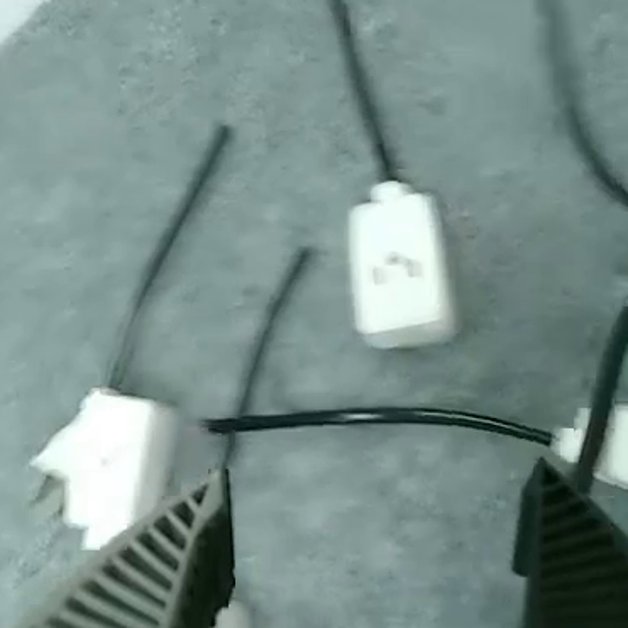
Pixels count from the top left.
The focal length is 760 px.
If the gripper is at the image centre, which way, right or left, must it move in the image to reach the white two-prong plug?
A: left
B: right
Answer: A
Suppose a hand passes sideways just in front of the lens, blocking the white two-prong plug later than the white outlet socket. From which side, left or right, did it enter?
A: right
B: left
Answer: A
